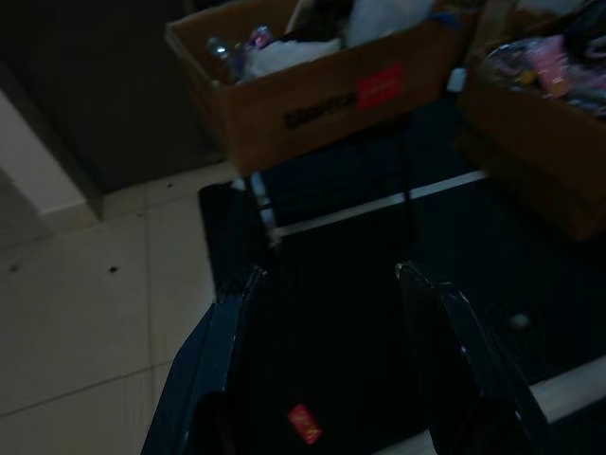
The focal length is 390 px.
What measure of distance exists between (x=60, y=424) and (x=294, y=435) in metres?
0.525

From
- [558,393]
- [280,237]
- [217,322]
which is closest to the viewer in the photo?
[217,322]

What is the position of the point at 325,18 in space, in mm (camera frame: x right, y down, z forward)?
(36, -414, 772)

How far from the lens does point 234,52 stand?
0.766 meters

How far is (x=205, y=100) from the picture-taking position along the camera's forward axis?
68.0cm

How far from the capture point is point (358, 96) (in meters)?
0.686

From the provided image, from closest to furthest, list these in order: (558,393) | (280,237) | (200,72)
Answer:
(200,72) < (558,393) < (280,237)

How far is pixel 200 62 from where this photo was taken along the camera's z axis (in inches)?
31.50

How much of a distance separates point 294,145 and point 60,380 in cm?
78.7

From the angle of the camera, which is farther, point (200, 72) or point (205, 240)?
point (205, 240)

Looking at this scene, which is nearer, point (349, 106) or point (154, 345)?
point (349, 106)

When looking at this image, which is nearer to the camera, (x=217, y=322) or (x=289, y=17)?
(x=217, y=322)

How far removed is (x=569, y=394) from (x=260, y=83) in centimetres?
82.8

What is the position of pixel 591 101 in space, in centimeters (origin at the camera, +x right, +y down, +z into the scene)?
(60.9, -26.6, 83.1)

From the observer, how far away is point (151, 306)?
1016 mm

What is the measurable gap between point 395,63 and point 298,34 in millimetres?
173

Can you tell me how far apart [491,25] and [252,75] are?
37.88 inches

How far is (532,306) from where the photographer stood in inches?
34.49

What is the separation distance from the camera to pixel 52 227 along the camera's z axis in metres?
1.230

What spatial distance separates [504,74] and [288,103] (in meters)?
0.592

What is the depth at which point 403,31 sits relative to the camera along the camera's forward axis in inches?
25.10

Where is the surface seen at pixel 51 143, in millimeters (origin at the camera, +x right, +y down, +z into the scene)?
(-725, -234, 1094)

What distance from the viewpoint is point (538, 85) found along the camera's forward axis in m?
0.882
